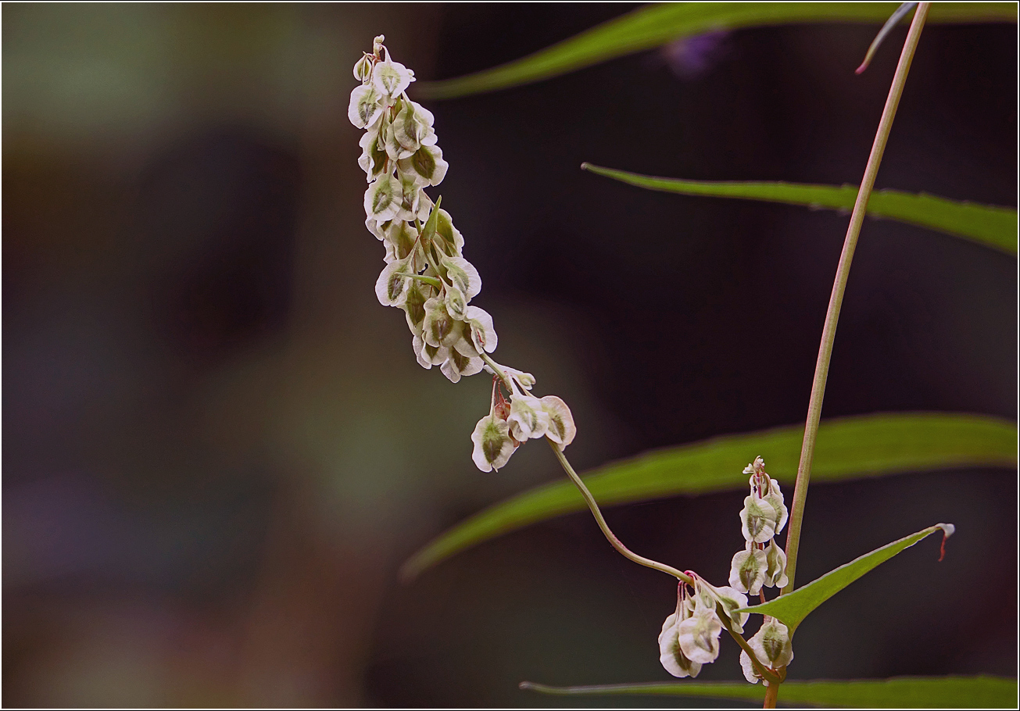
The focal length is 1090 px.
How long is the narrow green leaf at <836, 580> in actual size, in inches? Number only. 1.5
